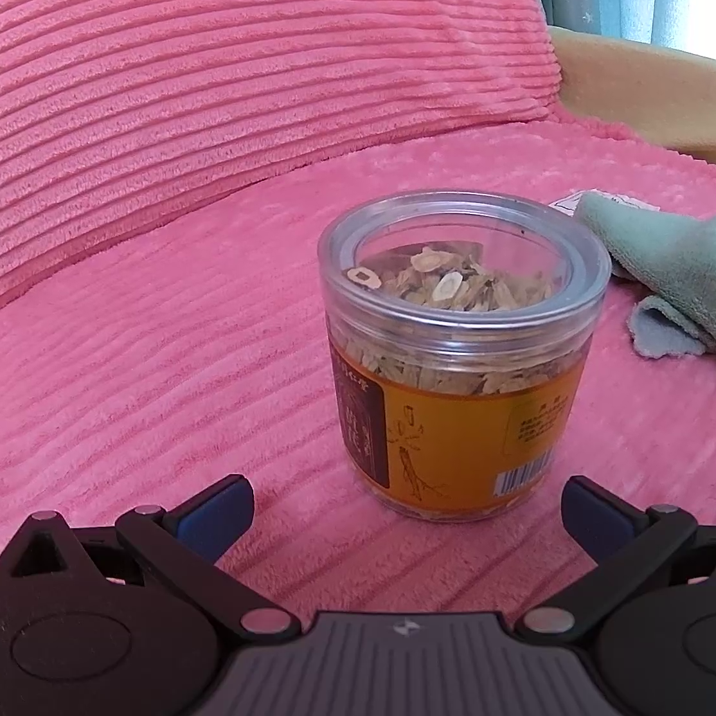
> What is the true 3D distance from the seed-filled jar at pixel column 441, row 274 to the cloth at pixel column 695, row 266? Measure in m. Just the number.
0.150
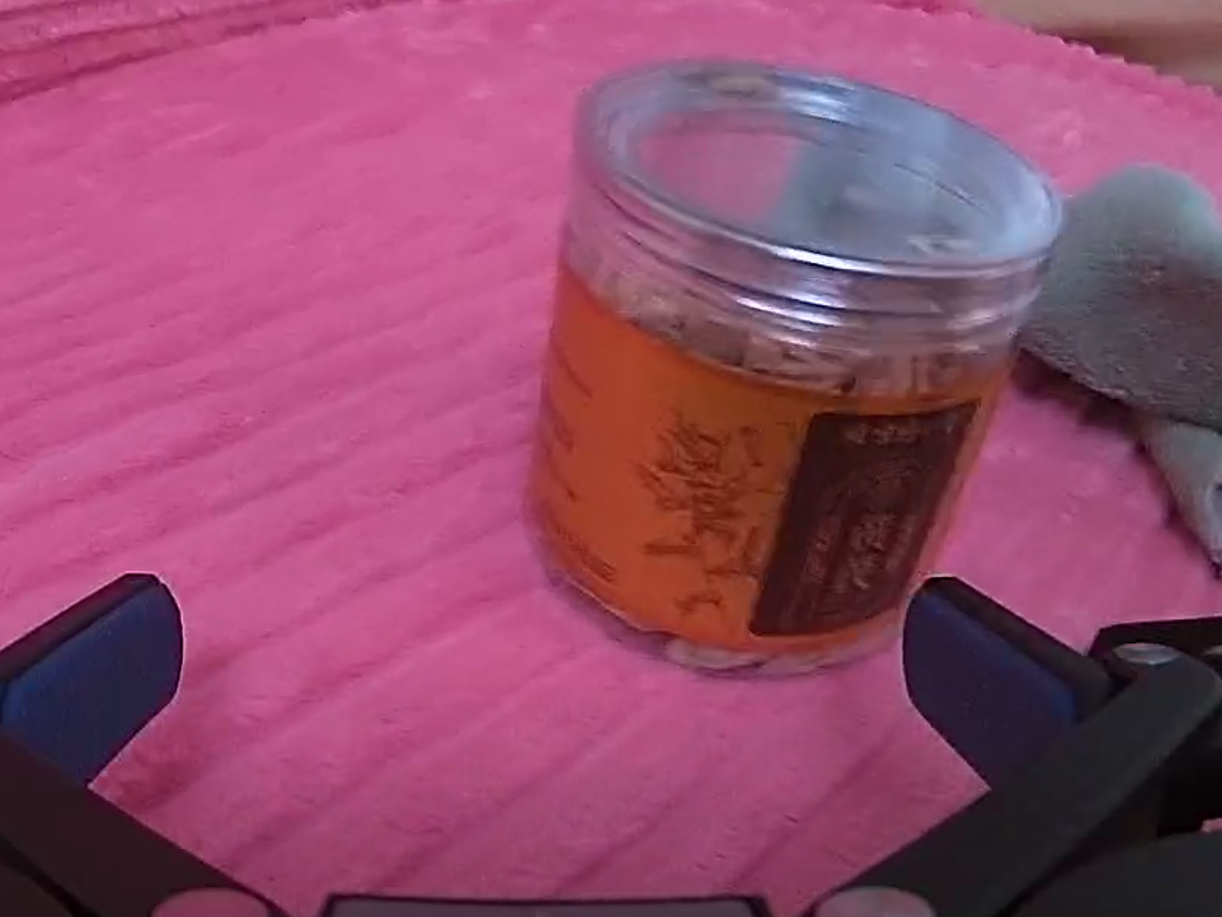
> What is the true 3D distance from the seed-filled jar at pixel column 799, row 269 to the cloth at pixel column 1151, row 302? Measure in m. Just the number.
0.134
